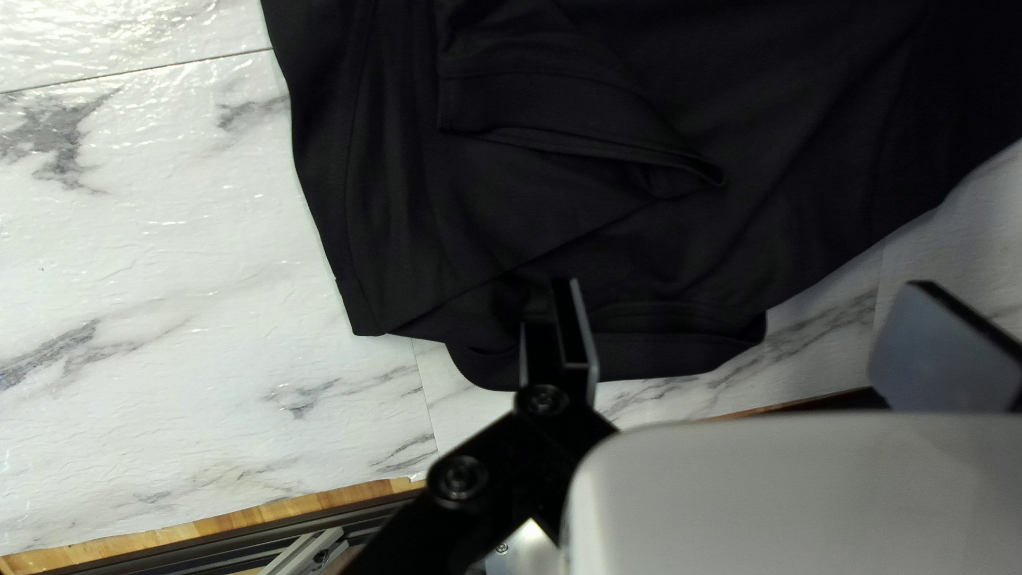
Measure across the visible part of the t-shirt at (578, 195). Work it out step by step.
True span ≈ 36.7 cm
Endpoints: (305, 195), (946, 195)
Apparent span = 946 - 305 = 641 px
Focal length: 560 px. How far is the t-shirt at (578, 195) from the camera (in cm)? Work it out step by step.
Distance = focal length × true span / apparent span = 560 × 36.7 / 641 = 32.1 cm
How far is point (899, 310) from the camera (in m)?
0.141
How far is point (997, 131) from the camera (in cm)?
33.0
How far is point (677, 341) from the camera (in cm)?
33.0
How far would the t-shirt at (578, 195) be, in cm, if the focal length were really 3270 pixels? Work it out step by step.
Distance = focal length × true span / apparent span = 3270 × 36.7 / 641 = 187.2 cm
